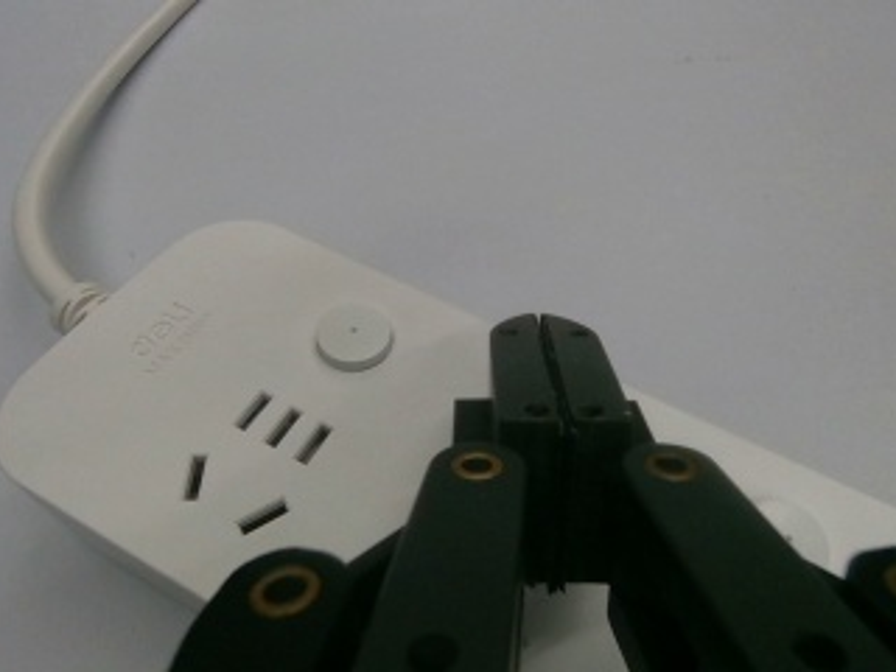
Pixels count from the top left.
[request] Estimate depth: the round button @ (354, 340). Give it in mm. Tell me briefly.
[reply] The range from the camera to the round button @ (354, 340) is 115 mm.
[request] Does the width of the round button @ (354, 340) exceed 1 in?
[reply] no
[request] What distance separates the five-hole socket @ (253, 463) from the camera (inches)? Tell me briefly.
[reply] Along the camera's viewing axis, the five-hole socket @ (253, 463) is 4.0 in out.
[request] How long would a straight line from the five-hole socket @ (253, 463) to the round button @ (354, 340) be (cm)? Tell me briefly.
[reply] The 3D distance between the five-hole socket @ (253, 463) and the round button @ (354, 340) comes to 2.8 cm.
